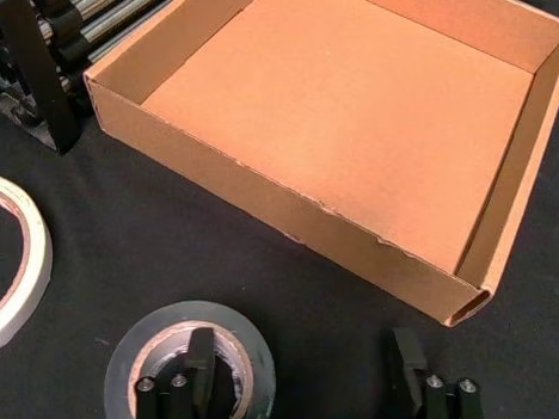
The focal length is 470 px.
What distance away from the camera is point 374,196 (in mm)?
241

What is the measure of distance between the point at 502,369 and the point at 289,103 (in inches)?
6.78

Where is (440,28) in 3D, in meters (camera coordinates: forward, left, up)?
(0.314, -0.109, 0.123)

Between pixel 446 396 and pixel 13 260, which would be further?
pixel 13 260

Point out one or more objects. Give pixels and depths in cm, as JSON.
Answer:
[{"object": "silver tape", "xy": [255, 342], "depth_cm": 18.3}, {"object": "brown box", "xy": [339, 102], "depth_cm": 27.3}]

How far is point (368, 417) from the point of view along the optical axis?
18.5 cm

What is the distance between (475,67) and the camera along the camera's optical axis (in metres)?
0.30

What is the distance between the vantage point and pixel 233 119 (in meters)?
0.26

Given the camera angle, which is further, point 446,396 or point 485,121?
point 485,121

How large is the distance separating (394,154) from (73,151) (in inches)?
6.64

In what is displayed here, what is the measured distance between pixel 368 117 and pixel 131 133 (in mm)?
130

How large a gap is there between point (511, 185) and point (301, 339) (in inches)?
4.74

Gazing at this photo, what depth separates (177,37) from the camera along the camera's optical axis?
0.26 meters

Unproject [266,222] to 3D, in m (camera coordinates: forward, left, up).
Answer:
(0.226, 0.006, -0.006)

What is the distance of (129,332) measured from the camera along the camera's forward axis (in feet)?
0.60

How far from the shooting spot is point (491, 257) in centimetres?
18.3

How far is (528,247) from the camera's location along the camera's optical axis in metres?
0.23

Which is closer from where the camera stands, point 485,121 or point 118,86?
point 118,86
